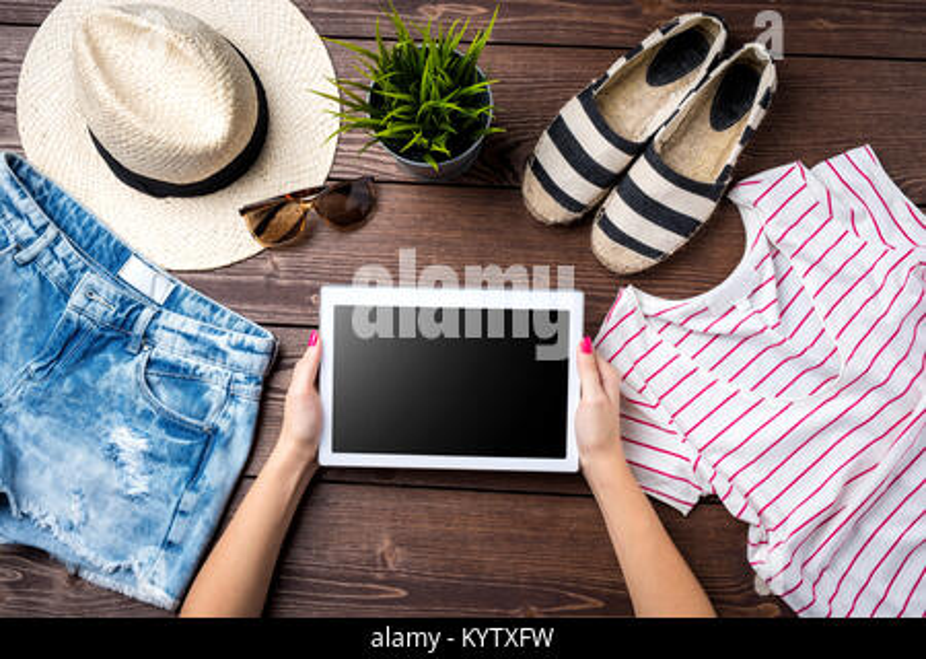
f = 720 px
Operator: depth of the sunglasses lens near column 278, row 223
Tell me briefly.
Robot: Its depth is about 0.697 m.
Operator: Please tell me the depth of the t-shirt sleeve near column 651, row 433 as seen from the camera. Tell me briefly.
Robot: I'd estimate 0.706 m.
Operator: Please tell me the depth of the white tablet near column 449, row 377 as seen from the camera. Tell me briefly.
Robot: 0.659 m.
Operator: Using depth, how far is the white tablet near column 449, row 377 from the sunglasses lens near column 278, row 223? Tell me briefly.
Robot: They're about 0.225 m apart.
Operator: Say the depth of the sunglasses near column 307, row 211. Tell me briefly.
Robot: 0.700 m.
